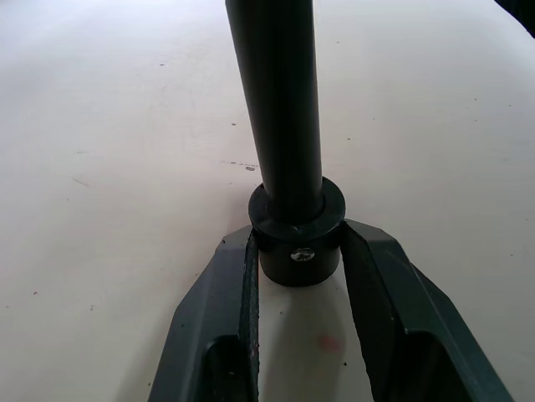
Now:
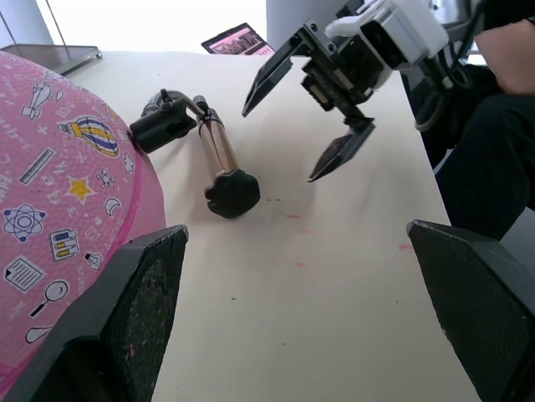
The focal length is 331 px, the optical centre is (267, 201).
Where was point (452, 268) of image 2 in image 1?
on the gripper
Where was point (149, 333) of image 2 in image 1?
on the gripper
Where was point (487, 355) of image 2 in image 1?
on the gripper
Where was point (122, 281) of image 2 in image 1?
on the gripper
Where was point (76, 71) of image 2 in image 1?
out of view
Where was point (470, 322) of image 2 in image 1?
on the gripper
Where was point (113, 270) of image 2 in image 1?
on the gripper
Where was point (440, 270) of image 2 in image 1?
on the gripper
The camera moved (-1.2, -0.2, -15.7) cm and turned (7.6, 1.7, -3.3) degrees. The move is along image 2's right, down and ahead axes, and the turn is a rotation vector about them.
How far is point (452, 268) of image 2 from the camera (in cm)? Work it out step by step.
In image 1: it moves with the camera, so can't triangulate
Depth by eye ≈ 8.0 cm
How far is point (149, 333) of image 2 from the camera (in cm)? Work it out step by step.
In image 1: it moves with the camera, so can't triangulate
Depth by eye ≈ 7.1 cm
